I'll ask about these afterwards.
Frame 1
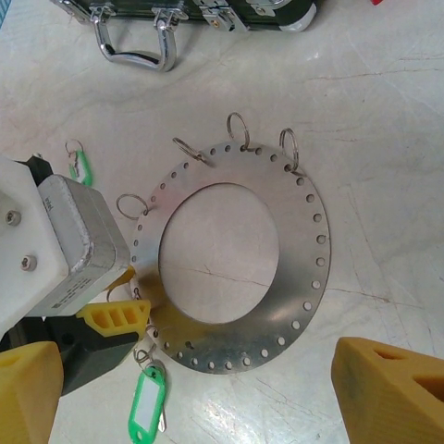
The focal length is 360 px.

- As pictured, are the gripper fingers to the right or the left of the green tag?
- right
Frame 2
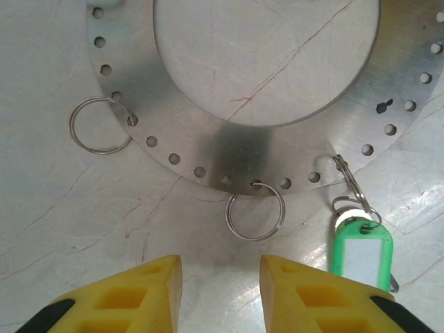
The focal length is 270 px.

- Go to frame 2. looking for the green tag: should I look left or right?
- right
